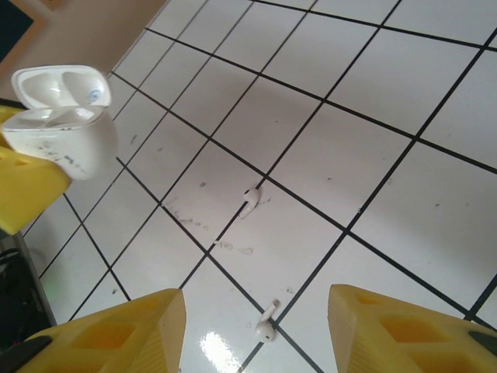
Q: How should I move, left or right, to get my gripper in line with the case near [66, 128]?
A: left
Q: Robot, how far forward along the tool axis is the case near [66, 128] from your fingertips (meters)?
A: 0.055
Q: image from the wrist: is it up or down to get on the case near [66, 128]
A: up
